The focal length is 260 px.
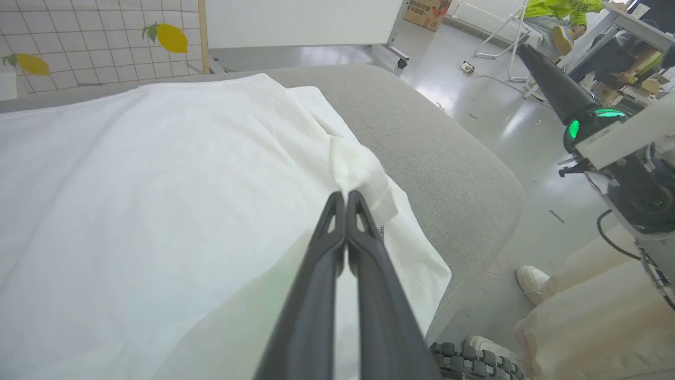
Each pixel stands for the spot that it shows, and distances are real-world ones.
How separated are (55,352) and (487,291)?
886 mm

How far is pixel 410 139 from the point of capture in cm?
44.3

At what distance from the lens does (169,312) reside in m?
0.19

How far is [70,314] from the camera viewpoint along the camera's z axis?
0.17 m

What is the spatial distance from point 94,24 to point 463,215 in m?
0.95

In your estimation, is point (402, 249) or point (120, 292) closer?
point (120, 292)

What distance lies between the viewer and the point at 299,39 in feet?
4.05

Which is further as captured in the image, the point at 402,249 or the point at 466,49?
the point at 466,49

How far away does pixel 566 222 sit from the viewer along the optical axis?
1079 millimetres

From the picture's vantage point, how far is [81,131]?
0.887ft

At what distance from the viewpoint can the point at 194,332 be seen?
0.19 meters

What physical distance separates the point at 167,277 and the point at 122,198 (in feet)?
0.30

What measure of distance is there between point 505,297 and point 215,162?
0.86 meters

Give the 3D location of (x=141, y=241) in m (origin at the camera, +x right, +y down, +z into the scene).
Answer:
(-0.167, 0.051, 0.218)

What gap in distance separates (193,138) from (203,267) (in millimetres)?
161

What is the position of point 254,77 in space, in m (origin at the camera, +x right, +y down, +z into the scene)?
(-0.133, -0.171, 0.423)

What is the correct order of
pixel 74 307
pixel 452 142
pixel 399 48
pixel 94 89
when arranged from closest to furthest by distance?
pixel 74 307 → pixel 94 89 → pixel 452 142 → pixel 399 48

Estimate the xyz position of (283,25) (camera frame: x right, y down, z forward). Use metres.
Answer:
(-0.233, -0.686, 1.132)

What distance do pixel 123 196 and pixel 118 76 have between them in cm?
74.3

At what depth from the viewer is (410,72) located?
5.561 ft

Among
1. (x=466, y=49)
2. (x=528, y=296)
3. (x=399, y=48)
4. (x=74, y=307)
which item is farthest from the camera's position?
(x=466, y=49)

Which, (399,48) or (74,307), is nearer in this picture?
(74,307)

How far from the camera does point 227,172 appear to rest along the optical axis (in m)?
0.29
